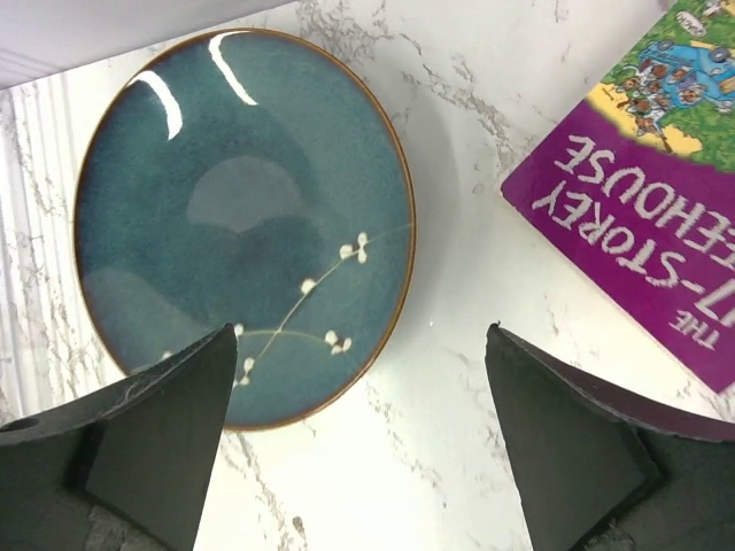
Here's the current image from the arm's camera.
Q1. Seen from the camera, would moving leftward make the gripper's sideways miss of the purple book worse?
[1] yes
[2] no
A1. [1]

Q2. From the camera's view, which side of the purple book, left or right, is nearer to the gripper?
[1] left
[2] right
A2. [1]

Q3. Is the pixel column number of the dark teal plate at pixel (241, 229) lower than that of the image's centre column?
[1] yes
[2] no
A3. [1]

